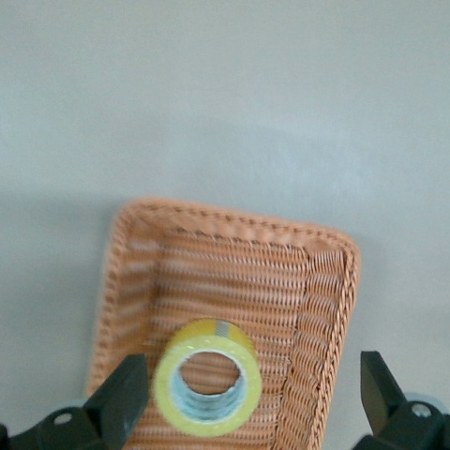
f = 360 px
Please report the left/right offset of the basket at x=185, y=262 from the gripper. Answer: 91 millimetres left.
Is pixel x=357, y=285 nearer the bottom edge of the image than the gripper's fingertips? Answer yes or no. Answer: No.
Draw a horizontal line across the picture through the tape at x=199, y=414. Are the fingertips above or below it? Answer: Above.
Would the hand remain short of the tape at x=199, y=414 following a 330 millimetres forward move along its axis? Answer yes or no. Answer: No.
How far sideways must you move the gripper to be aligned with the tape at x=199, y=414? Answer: 71 millimetres left.
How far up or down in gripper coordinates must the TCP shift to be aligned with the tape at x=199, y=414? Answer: 166 millimetres down.
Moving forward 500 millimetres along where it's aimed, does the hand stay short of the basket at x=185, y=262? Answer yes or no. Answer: No.
